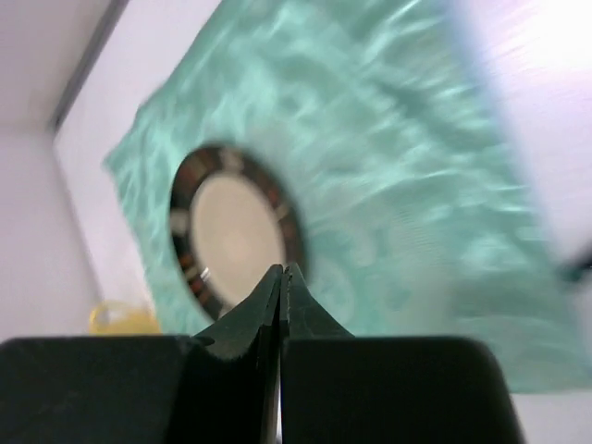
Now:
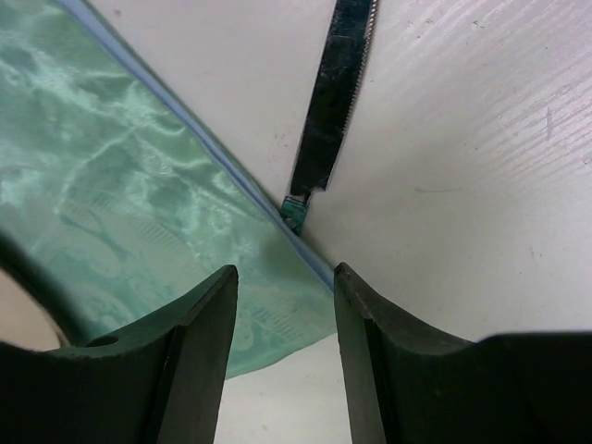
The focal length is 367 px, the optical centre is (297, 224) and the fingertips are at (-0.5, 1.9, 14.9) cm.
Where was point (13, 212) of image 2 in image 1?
[317, 191]
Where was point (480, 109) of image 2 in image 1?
out of view
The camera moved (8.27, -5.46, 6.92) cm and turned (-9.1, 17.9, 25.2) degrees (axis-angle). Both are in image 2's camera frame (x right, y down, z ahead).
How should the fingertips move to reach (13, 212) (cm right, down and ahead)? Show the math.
Match in image 1: (317, 191)
Lens distortion: small
With the camera's turn undone = (317, 191) rotated by (9.1, -17.9, -25.2) degrees = (172, 150)
Parallax in x = 172 − 13 = 159 px
Pixels from centre = 172 − 297 = -125 px
Depth = (focal length × move right − pixels from centre × move ahead) / parallax = (367 × 8.27 − (-125) × 6.92) / 159 = (3035.09 − (-865)) / 159 = 3900.09 / 159 = 24.5 cm
Right of the camera ≈ -19.3 cm
Down from the camera ≈ -0.8 cm
From the fingertips = (right, down, depth) − fingertips = (-19.3, -0.8, 24.5) − (-0.5, 1.9, 14.9) = (-18.8, -2.7, 9.6) cm
If I closed now, would that point be between the fingertips? no
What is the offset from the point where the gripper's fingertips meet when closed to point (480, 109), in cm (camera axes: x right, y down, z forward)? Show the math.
Match in image 1: out of view, so can't triangulate
Depth by eye ≈ 13.7 cm
Right of the camera = (x − centre x) × depth / focal length = (480 − 297) × 13.7 / 367 = 6.8 cm
Down from the camera = (y − centre y) × depth / focal length = (109 − 224) × 13.7 / 367 = -4.3 cm
From the fingertips = (right, down, depth) − fingertips = (6.8, -4.3, 13.7) − (-0.5, 1.9, 14.9) = (7.3, -6.2, -1.2) cm
If I closed now, would that point be between the fingertips? no
